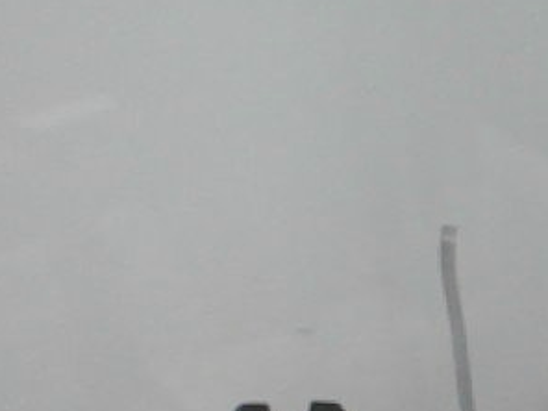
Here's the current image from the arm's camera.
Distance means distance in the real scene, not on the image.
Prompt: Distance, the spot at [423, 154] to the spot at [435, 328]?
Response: 0.063 m.

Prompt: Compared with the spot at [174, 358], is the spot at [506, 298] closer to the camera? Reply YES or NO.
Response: NO.

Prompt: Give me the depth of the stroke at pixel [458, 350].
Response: 0.331 m.

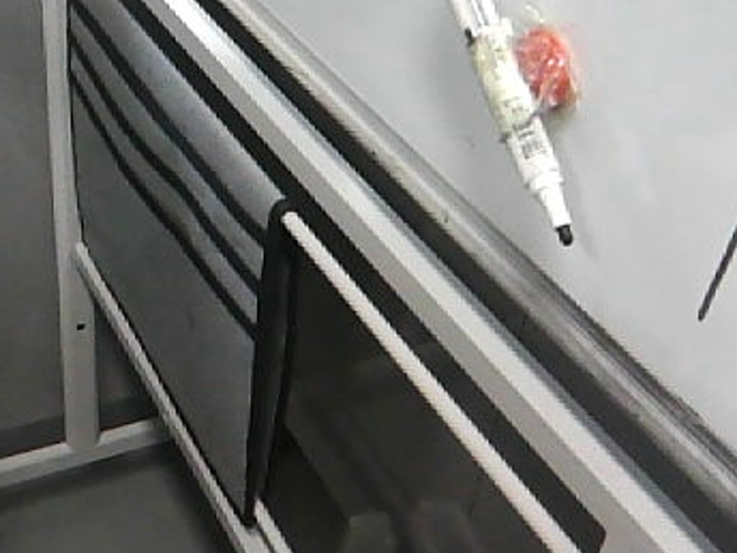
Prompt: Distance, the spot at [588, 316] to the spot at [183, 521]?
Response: 1.145 m.

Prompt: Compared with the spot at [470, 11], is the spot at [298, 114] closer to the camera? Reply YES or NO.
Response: NO.

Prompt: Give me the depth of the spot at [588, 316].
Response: 0.398 m.

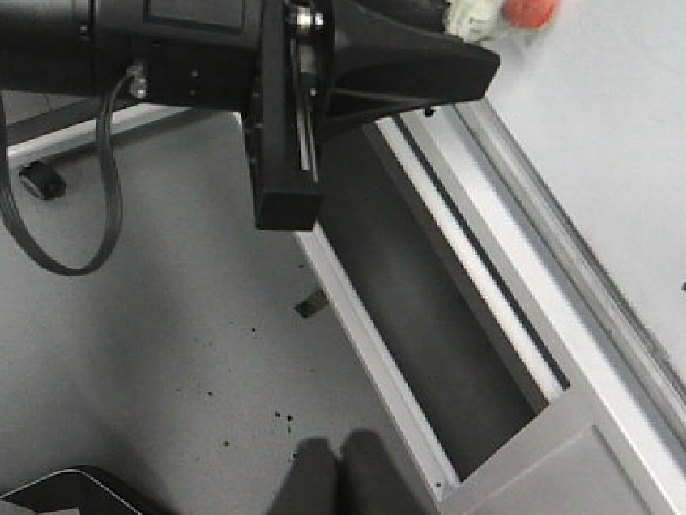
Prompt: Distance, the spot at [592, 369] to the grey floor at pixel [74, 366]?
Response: 1.023 m.

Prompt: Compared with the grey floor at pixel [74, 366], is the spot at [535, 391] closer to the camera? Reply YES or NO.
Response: YES.

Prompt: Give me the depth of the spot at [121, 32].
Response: 0.236 m.

